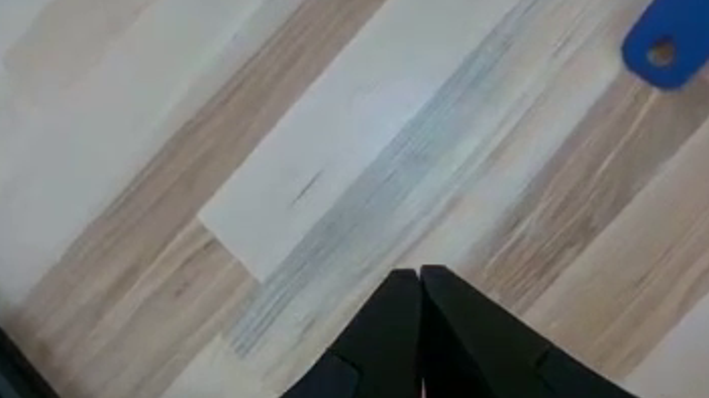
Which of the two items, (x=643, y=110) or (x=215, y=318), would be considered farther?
(x=215, y=318)

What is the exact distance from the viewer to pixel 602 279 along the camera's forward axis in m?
0.260

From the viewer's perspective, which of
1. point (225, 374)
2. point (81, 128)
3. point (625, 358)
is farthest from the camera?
point (81, 128)

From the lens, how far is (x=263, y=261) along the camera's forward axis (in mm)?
288

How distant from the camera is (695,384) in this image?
0.250 metres

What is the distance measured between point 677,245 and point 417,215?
103mm

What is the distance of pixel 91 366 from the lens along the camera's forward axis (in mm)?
301

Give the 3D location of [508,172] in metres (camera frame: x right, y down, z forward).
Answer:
(0.063, -0.011, 0.270)

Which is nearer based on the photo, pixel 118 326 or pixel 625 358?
pixel 625 358

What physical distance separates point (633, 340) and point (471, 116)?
11.0cm

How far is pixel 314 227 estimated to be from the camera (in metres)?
0.285

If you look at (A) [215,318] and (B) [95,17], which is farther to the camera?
(B) [95,17]

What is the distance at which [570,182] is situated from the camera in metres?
0.265

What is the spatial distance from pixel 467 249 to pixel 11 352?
21.5cm

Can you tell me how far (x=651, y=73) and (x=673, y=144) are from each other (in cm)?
3.0

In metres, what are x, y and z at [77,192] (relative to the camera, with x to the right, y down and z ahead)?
(-0.131, -0.003, 0.309)

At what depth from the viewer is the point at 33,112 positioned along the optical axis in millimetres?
317

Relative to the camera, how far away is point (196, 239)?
29.5cm

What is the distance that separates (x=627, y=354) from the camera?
0.256m

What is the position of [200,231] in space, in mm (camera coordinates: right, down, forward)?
(-69, 14, 295)

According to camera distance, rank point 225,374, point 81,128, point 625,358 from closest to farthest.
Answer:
point 625,358, point 225,374, point 81,128

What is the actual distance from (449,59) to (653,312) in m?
0.131
